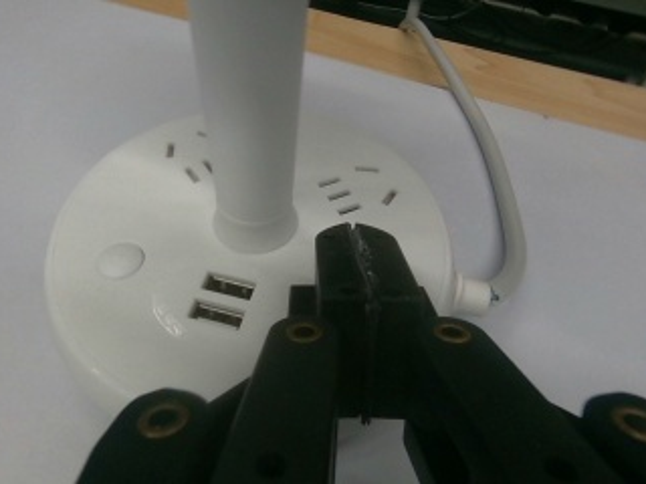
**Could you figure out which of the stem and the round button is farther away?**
the round button

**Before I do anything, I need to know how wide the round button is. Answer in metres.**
0.012 m

